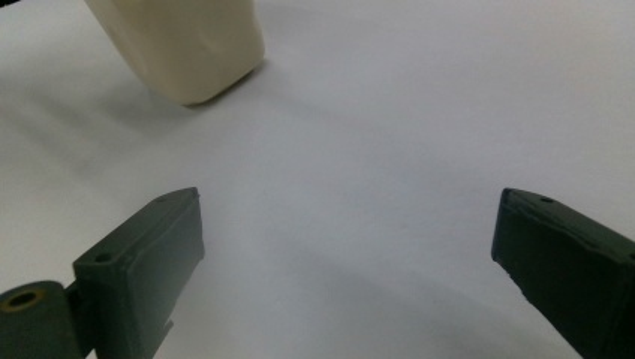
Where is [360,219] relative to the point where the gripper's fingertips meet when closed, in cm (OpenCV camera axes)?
(1.1, 1.2, 3.6)

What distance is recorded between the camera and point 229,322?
128 mm

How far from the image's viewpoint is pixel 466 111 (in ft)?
0.60

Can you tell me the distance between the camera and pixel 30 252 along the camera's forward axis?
16.5 cm

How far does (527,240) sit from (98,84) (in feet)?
1.01

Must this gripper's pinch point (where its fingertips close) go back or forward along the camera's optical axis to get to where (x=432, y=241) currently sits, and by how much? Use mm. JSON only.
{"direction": "forward", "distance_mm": 24}

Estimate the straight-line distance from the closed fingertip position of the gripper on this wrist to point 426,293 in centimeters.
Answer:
5.1

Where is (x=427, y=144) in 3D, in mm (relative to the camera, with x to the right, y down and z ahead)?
(58, -18, 171)

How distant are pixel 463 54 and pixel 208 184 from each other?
0.602ft

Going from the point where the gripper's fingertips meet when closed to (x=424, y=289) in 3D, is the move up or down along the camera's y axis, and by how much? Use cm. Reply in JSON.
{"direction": "down", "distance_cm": 3.6}

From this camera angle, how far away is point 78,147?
0.21m

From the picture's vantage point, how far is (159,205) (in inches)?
3.32

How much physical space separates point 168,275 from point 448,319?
0.314 feet

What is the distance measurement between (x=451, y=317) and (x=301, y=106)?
14.4 cm

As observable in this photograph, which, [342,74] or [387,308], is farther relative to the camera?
[342,74]

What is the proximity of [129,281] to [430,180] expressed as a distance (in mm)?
132

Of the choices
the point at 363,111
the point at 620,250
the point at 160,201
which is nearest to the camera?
the point at 620,250

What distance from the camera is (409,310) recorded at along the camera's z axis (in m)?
0.12

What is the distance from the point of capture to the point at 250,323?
0.13 m

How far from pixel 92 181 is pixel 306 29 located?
19.5 centimetres

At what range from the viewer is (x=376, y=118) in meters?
0.19

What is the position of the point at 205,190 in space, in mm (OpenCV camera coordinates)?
(-59, 6, 173)

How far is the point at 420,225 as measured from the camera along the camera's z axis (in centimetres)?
14.2

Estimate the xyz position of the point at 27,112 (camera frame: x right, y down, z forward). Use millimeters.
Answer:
(-225, -52, 252)

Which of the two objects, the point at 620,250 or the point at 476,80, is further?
the point at 476,80

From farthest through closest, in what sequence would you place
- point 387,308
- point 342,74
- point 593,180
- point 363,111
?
point 342,74 > point 363,111 > point 593,180 > point 387,308

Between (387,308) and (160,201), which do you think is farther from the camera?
(387,308)
